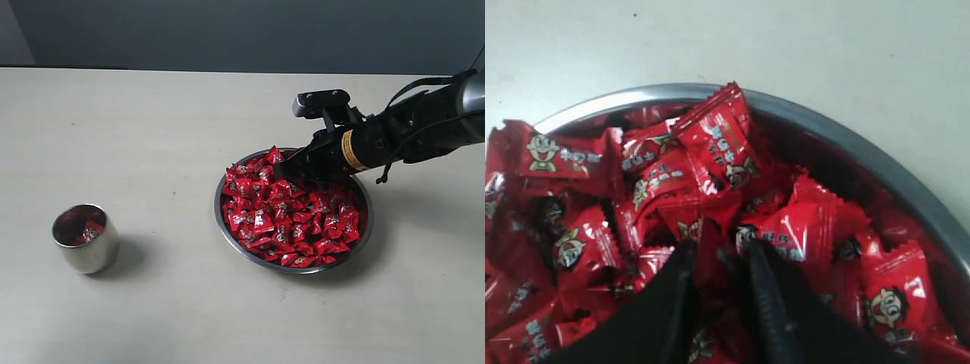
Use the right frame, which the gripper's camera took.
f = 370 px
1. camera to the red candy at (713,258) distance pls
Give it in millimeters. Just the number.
110
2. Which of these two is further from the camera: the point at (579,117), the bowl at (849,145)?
point at (579,117)
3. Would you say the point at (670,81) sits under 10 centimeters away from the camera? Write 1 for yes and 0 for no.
0
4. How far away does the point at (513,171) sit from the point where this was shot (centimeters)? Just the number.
14.4
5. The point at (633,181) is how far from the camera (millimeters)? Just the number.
152
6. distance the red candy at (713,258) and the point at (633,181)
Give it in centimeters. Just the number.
5.8
